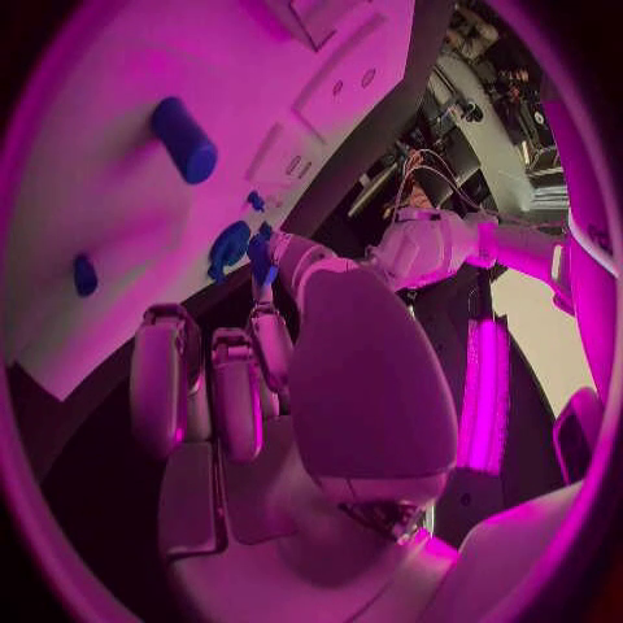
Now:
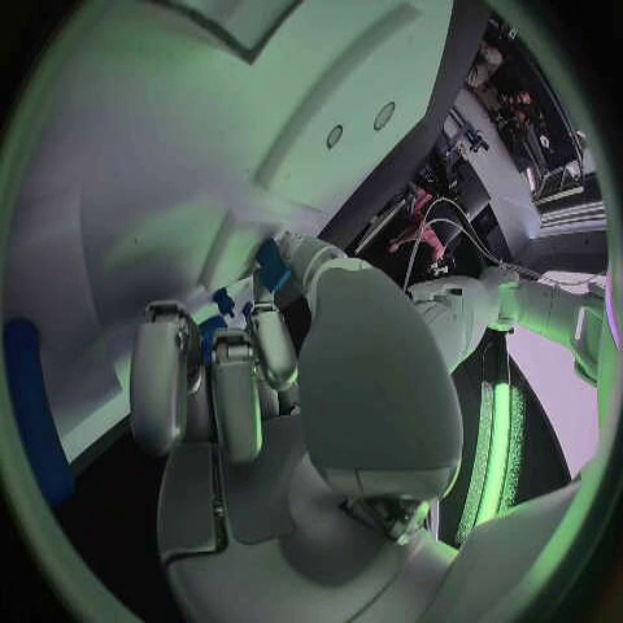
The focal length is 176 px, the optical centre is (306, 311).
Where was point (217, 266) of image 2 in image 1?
[262, 160]
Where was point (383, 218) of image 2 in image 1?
[375, 181]
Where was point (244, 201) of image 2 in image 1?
[285, 120]
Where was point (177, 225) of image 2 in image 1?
[253, 119]
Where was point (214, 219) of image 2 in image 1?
[269, 126]
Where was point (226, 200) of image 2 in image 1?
[277, 115]
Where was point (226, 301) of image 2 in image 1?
[257, 201]
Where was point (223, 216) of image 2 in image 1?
[273, 125]
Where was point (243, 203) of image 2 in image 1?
[284, 120]
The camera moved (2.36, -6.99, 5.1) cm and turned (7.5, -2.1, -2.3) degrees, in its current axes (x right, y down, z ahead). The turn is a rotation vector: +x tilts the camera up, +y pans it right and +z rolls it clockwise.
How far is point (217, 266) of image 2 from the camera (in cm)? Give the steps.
In image 1: (262, 160)
Lens distortion: too large to triangulate
Estimated depth ≈ 9.7 cm
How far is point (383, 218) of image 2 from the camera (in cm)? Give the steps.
In image 1: (375, 181)
Lens distortion: too large to triangulate
Estimated depth ≈ 135.3 cm
